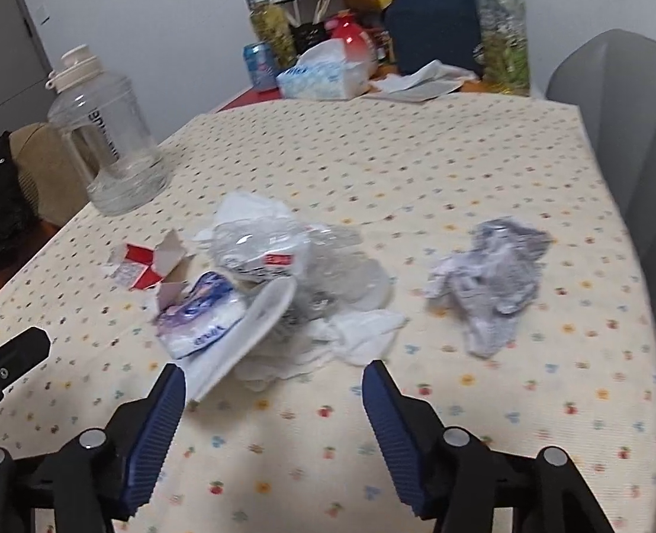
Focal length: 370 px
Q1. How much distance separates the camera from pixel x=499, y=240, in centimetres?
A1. 18 centimetres

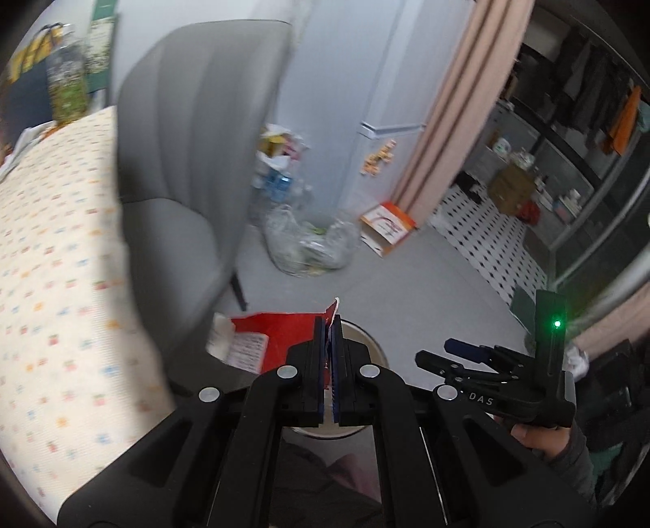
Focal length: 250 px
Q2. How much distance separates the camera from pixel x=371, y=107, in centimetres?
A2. 70 centimetres

